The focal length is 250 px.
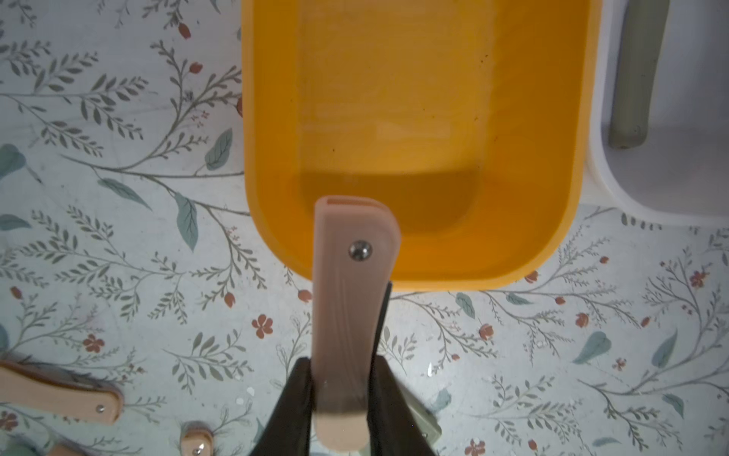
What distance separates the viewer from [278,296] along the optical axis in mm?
191

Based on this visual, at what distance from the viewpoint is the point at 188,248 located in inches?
7.37

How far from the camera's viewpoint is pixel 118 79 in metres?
0.175

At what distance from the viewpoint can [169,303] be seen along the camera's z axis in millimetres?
191

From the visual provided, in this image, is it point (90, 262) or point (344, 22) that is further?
point (90, 262)

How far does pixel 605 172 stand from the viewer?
0.124m

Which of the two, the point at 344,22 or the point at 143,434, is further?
the point at 143,434

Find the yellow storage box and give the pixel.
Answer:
[253, 118]

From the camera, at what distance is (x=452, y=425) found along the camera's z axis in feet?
0.671

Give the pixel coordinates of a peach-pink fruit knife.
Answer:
(354, 295)

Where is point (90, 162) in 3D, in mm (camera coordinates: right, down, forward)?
(-181, -42, 180)

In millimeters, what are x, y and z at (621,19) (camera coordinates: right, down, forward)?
(179, -125, 166)

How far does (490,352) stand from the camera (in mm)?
200

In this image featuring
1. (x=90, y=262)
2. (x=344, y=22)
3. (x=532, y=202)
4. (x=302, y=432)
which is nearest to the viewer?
(x=302, y=432)

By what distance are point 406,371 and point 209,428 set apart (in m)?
0.160

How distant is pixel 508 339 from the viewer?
199mm

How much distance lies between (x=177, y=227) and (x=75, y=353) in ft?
0.408

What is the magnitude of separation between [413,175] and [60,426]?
32.8cm

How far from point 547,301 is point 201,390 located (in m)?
0.276
